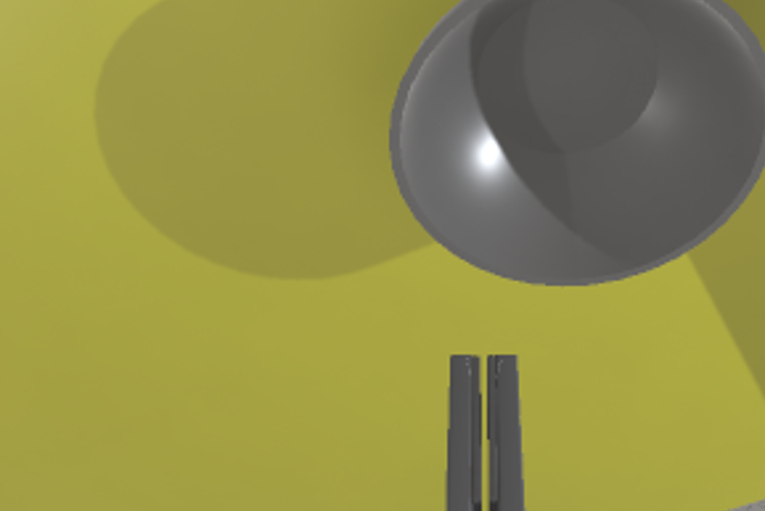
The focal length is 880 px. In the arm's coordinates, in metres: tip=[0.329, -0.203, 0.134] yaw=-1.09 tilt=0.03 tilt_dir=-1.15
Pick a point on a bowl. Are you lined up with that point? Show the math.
Bowl: pixel (581, 120)
Spot straight below the gripper: (467, 11)
Offset right in the picture: about 0.036 m
Offset up in the picture: about -0.048 m
Picture right, in the arm's axes = (cos(yaw), sin(yaw)) = (cos(-1.09), sin(-1.09)) = (0.462, -0.887)
Picture up, in the arm's axes = (-sin(yaw), cos(yaw)) = (0.887, 0.462)
Move = offset right * picture right + offset up * picture up = 0.036 * (0.462, -0.887) + (-0.048) * (0.887, 0.462) = (-0.026, -0.054) m
Target = tip + move = (0.329, -0.203) + (-0.026, -0.054) = (0.303, -0.257) m
Length of the move = sqrt((-0.026)^2 + (-0.054)^2) = 0.060 m
Lined up (within 0.02 m)? 0.060 >= 0.02, so no
